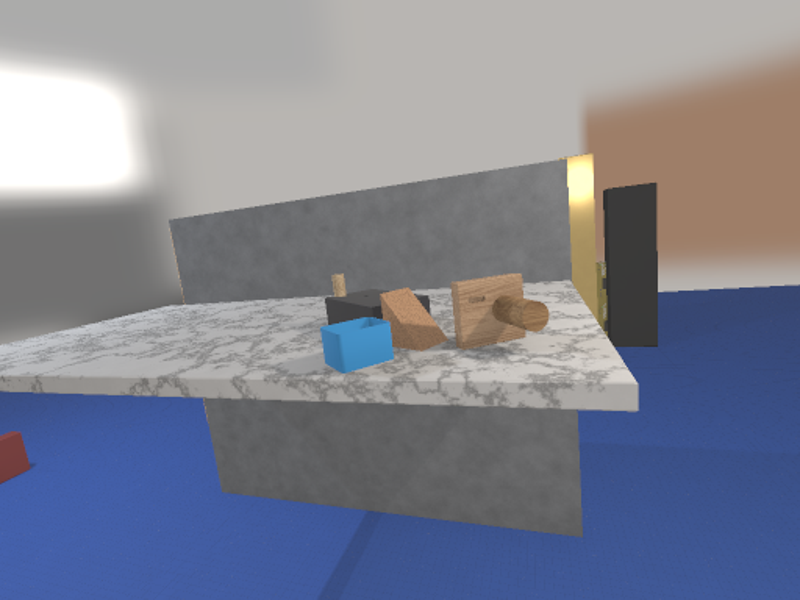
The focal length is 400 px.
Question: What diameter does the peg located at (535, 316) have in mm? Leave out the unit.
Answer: 36

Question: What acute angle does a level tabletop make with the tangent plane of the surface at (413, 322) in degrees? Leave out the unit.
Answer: 48

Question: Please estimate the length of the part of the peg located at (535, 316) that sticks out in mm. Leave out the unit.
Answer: 68

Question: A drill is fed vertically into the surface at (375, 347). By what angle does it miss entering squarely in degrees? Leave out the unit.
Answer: 90

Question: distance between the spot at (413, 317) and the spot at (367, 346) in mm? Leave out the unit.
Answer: 103

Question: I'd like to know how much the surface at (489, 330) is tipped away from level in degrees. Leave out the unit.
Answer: 90

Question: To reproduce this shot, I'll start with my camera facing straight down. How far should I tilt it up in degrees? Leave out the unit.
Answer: 81

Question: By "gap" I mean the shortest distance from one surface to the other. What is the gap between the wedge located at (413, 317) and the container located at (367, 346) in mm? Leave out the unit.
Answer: 25

